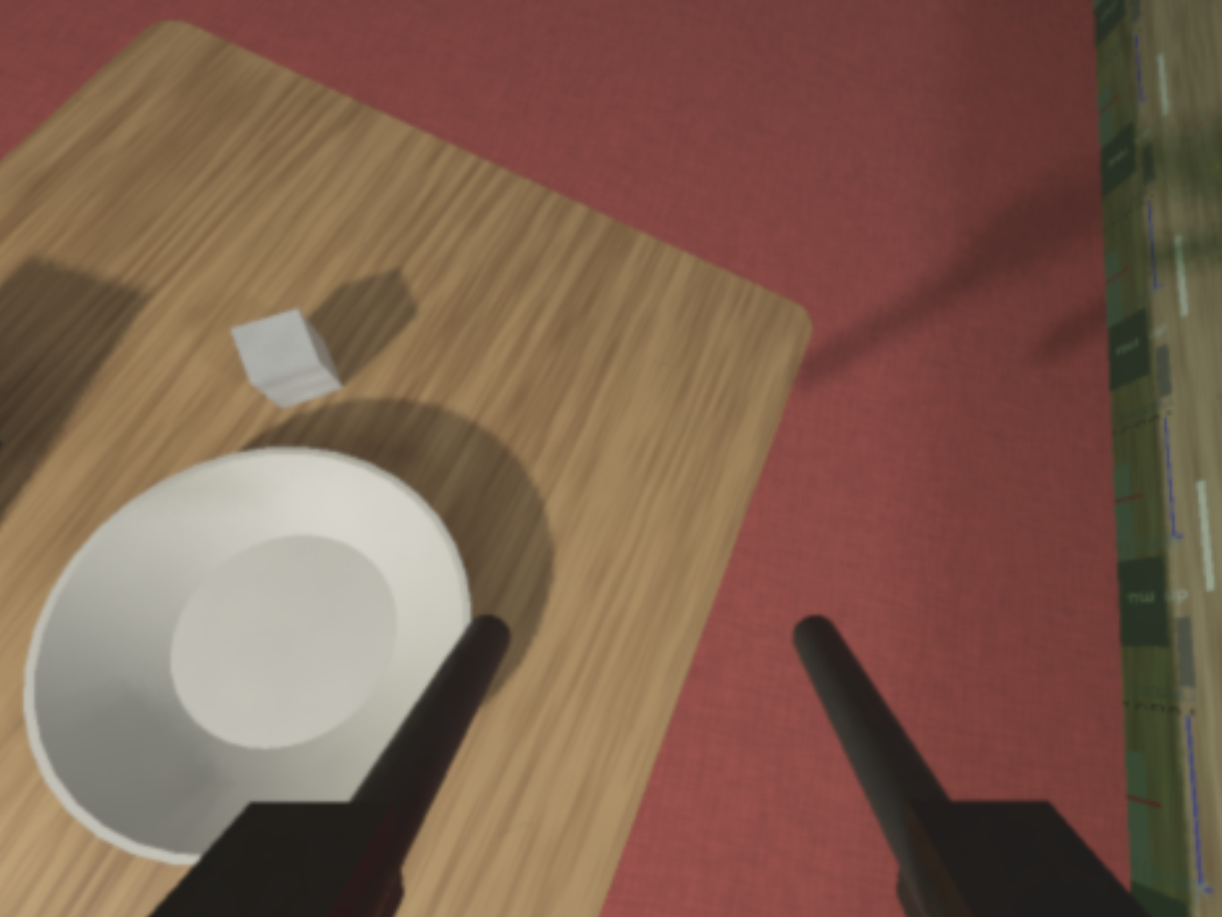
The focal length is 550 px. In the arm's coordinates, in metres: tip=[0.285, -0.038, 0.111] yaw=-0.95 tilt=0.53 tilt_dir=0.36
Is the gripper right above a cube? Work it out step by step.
Cube: pixel (287, 358)
Where the gripper would land: (619, 636)
Error right in the image ≈ -0.149 m
Error up in the image ≈ 0.115 m
Image right, in the arm's axes = (cos(yaw), sin(yaw)) = (cos(-0.95), sin(-0.95)) = (0.582, -0.813)
Image up, in the arm's axes = (-sin(yaw), cos(yaw)) = (0.813, 0.582)
Move = error right × image right + error up × image up = -0.149 × (0.582, -0.813) + 0.115 × (0.813, 0.582) = (0.007, 0.188) m
Target = tip + move = (0.285, -0.038) + (0.007, 0.188) = (0.292, 0.150) m
Length of the move = √(0.007² + 0.188²) = 0.188 m
Lined up (within 0.02 m)? 0.188 ≥ 0.02, so no
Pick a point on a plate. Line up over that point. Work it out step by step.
Plate: pixel (237, 645)
Where the gripper would land: (619, 636)
Error right in the image ≈ -0.158 m
Error up in the image ≈ -0.004 m
Image right, in the arm's axes = (cos(yaw), sin(yaw)) = (cos(-0.95), sin(-0.95)) = (0.582, -0.813)
Image up, in the arm's axes = (-sin(yaw), cos(yaw)) = (0.813, 0.582)
Move = error right × image right + error up × image up = -0.158 × (0.582, -0.813) + (-0.004) × (0.813, 0.582) = (-0.095, 0.126) m
Target = tip + move = (0.285, -0.038) + (-0.095, 0.126) = (0.190, 0.088) m
Length of the move = √((-0.095)² + 0.126²) = 0.158 m
Lined up before moving (within 0.02 m)? 0.158 ≥ 0.02, so no
